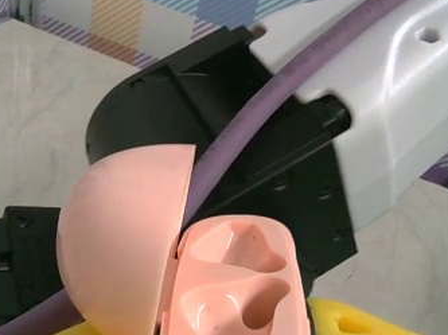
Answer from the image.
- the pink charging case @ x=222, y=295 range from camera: 7.7 centimeters.
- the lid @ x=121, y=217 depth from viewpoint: 6.9 centimeters.
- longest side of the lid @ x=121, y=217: 2.7 centimeters.
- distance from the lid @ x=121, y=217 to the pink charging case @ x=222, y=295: 2.0 centimeters.
